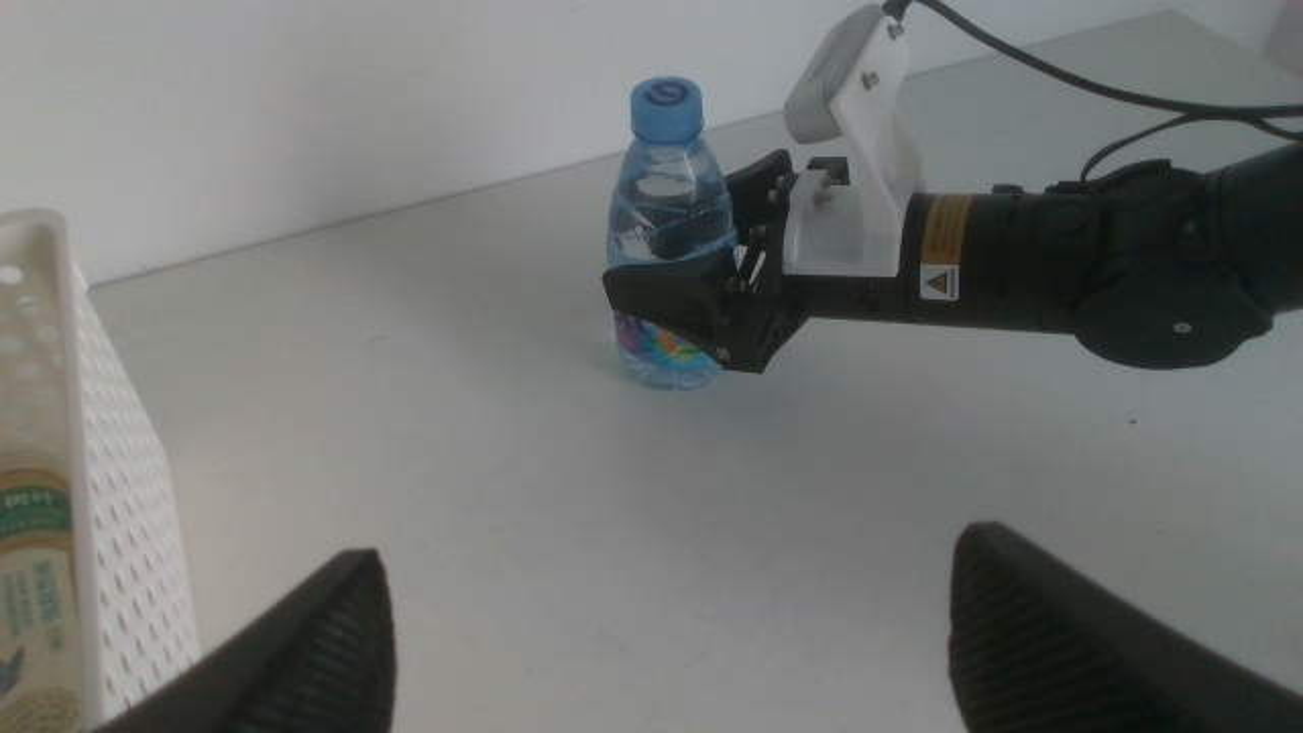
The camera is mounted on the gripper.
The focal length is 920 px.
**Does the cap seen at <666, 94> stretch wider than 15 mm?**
yes

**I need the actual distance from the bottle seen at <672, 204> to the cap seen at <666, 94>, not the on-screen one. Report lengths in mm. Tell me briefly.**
Roughly 48 mm.

